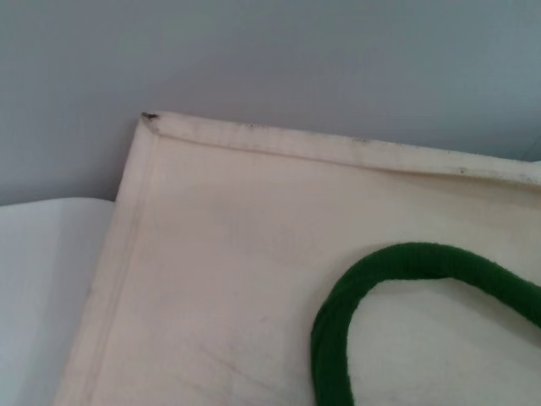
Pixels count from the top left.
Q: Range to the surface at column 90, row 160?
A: Around 204 mm.
